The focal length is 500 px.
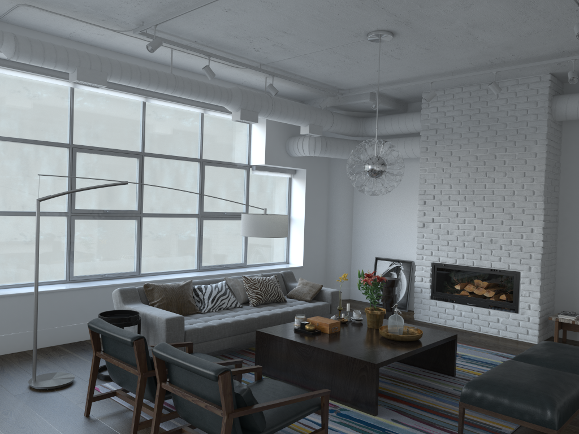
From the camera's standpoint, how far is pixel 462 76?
5907 mm

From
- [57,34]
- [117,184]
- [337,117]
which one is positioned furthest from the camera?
[337,117]

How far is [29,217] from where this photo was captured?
18.0 m

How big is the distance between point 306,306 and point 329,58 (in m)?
2.83

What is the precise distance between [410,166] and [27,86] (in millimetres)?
16402

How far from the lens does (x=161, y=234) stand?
23912 millimetres

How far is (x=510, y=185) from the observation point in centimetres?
621

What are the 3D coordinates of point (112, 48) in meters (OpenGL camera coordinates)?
(-1.95, 1.86, -5.52)

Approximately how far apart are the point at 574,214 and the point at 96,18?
5.86 metres

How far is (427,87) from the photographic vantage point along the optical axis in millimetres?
6791

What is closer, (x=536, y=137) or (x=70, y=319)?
(x=70, y=319)

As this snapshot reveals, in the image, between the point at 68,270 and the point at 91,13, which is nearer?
the point at 91,13

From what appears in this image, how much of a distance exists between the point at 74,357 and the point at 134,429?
6.81 ft

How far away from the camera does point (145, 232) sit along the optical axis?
75.2 ft

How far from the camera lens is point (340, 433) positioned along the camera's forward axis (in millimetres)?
3417

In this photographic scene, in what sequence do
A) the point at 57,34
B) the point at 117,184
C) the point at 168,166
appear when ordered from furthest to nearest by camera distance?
the point at 168,166
the point at 57,34
the point at 117,184

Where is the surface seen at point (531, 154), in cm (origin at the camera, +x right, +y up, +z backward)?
(292, 75, -604)

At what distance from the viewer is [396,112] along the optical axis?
7.87m

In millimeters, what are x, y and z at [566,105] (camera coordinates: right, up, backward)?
(3251, 1305, -5889)

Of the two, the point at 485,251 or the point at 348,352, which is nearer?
the point at 348,352

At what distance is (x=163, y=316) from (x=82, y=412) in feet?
3.38

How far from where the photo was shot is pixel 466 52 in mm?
5274

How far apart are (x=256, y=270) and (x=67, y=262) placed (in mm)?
2662
